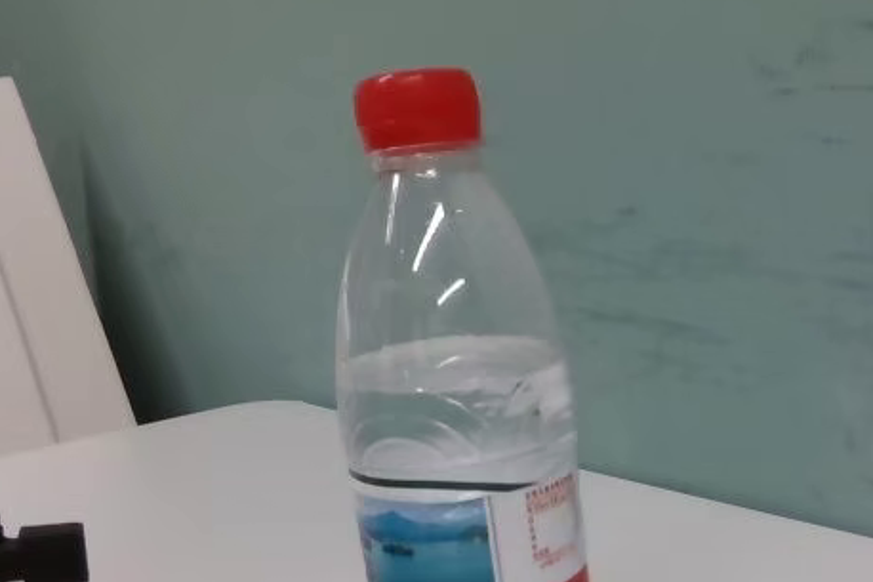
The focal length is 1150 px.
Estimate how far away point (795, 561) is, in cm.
55.7
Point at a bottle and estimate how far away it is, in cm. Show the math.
Position in the image: (452, 378)
Edge pixels: (357, 496), (574, 461)
Size in the image = √((574 − 357)² + (496 − 461)²) = 220 px
True size ≈ 5.9 cm
Distance = focal length × true size ÷ size in the image = 1150 × 5.9 ÷ 220 = 30.8 cm
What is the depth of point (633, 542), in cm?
60.0
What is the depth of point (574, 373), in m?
0.727
